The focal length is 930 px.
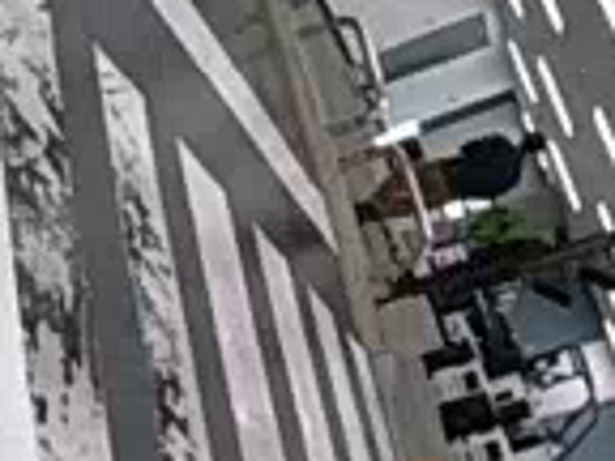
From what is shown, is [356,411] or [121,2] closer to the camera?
[121,2]

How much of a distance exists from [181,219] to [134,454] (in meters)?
1.35

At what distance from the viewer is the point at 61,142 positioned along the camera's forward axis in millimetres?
2853

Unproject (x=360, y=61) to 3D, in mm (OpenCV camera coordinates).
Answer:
(422, -1355, 7691)

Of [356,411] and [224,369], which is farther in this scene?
[356,411]

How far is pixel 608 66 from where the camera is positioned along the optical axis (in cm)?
706.7

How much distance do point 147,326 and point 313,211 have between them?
3928 mm

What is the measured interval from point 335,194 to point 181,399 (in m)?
4.38

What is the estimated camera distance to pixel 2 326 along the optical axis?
65.4 cm

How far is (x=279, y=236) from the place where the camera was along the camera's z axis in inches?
213.95

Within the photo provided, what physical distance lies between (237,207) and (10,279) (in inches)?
158.08

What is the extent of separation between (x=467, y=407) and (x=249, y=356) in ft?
17.70

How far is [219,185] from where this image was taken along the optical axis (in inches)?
177.79

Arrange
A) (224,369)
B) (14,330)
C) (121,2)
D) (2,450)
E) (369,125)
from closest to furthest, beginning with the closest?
(2,450) → (14,330) → (224,369) → (121,2) → (369,125)

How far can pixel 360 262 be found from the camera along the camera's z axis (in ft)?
23.38

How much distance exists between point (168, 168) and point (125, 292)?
100.1 centimetres

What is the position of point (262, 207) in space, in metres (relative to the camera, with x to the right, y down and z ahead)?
(-0.260, -0.124, 5.288)

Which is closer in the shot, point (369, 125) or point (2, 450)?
point (2, 450)

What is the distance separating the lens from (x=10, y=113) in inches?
101.62

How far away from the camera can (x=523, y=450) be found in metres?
9.02

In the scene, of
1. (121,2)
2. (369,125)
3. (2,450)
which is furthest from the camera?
(369,125)

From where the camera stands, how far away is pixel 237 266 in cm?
429.8

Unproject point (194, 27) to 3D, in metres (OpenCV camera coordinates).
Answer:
(-0.628, -1.105, 5.181)
